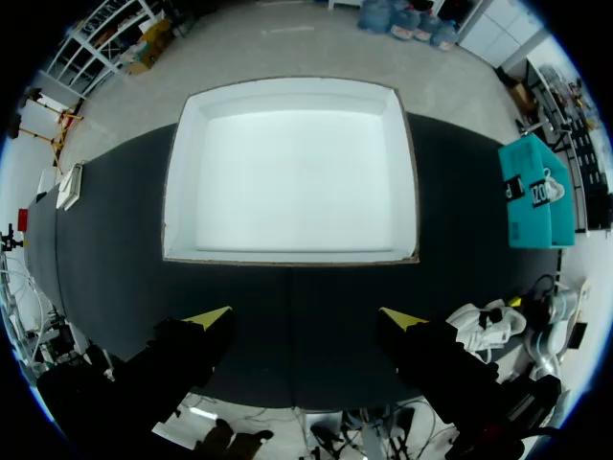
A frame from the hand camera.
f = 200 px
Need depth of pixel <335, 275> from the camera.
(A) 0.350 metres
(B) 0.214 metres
A
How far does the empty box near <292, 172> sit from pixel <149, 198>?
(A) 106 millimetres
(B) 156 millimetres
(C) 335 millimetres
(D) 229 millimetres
C
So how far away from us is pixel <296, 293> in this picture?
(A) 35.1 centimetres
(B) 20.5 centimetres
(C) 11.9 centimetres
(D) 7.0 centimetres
A
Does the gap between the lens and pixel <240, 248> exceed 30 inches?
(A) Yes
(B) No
B
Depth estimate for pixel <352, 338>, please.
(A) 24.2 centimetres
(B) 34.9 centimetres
B
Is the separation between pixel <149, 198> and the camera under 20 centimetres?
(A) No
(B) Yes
A
